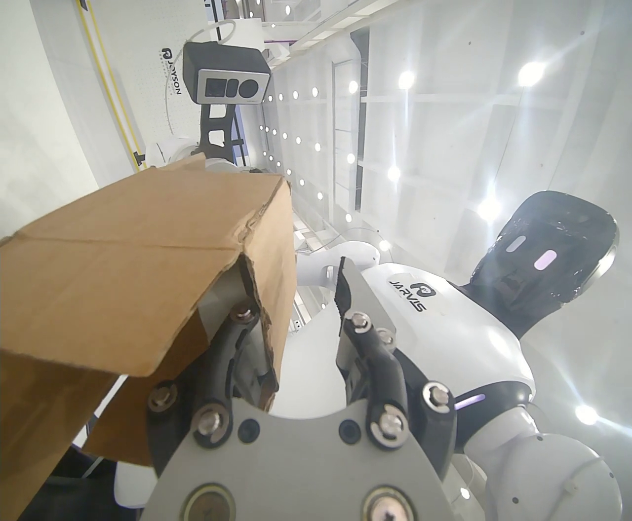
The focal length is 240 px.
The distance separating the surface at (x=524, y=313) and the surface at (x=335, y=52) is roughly 6.62 metres.
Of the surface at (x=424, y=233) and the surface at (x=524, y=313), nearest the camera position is the surface at (x=524, y=313).
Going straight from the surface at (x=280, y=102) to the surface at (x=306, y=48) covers 1.64 metres.
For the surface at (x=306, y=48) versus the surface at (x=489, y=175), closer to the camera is the surface at (x=489, y=175).
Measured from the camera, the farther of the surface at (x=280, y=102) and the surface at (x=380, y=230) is the surface at (x=280, y=102).
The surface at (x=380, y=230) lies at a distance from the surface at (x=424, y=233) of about 1.18 metres.
